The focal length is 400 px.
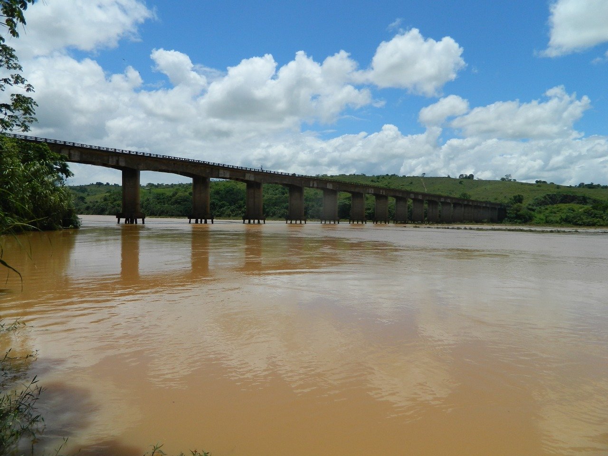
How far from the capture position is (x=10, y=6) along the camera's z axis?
202 inches

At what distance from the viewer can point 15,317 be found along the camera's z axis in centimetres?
649

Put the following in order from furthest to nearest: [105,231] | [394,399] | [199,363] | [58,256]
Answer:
[105,231]
[58,256]
[199,363]
[394,399]

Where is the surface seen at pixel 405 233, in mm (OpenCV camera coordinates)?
(11764, 634, 46125)

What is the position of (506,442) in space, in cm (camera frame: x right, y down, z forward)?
(168, 178, 331)

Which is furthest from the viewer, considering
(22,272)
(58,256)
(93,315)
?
(58,256)

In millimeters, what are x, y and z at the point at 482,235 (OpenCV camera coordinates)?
(20394, 840, 45344)

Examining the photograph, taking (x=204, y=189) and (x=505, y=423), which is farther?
(x=204, y=189)

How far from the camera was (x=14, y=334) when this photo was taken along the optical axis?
5586mm

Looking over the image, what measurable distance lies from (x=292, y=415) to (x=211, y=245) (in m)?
18.8

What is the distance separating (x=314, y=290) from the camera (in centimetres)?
945

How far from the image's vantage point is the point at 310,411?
3727mm

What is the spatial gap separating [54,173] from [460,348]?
36220 mm

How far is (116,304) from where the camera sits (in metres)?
7.62

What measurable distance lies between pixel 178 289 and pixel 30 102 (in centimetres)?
3232

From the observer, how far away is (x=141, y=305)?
7594 mm

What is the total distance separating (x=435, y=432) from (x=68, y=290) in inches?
329

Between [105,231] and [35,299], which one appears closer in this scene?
[35,299]

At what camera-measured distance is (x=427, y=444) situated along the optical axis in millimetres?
3266

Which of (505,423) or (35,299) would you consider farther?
(35,299)

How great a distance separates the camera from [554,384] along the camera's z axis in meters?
4.34

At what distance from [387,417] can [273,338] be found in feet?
8.01

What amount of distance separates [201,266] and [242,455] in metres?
10.7
